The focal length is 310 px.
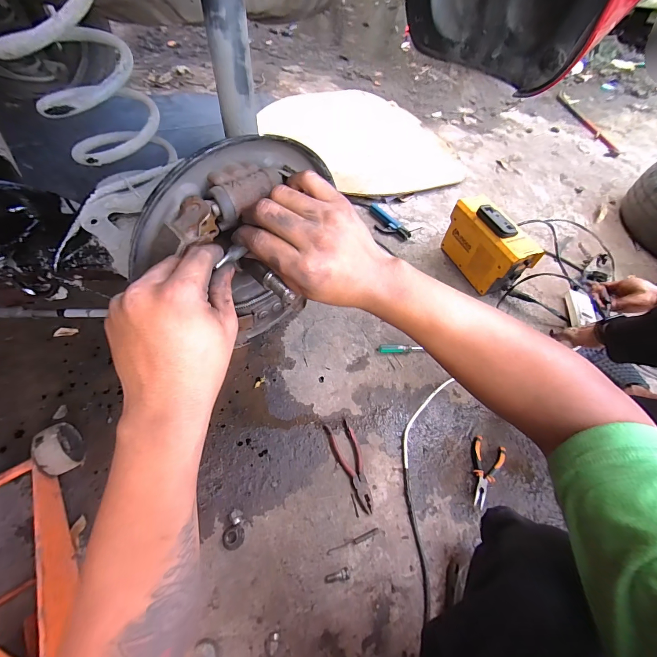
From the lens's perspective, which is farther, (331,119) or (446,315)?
(331,119)

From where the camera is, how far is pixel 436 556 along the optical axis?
61.0cm

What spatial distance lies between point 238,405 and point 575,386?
67.5 cm

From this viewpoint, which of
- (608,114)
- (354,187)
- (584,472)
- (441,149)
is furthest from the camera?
(608,114)

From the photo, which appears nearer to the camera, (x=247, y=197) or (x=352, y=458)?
(x=247, y=197)

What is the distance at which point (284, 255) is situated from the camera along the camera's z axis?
233 millimetres

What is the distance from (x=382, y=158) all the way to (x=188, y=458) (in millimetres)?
1487

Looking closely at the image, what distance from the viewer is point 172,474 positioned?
0.656 feet

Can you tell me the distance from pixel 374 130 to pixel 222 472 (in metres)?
1.619

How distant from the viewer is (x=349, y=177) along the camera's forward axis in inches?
50.71

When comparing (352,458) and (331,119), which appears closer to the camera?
(352,458)

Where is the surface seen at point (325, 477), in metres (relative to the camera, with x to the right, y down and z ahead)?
(-0.007, 0.321, 0.672)

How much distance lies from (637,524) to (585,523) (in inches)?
1.27

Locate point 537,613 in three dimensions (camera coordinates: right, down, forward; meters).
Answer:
(0.178, 0.243, 0.266)

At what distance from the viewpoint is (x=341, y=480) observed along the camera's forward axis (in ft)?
2.201

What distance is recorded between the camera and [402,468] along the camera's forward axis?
0.697m

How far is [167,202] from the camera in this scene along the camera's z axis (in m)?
0.248

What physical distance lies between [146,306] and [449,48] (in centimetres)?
45.1

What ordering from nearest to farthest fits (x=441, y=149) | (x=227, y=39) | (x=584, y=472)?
(x=584, y=472), (x=227, y=39), (x=441, y=149)

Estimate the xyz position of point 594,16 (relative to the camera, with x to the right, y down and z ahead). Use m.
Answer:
(0.224, -0.262, 0.263)

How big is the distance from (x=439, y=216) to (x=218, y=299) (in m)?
1.169

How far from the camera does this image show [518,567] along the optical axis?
11.50 inches

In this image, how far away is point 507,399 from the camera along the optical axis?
26.8cm
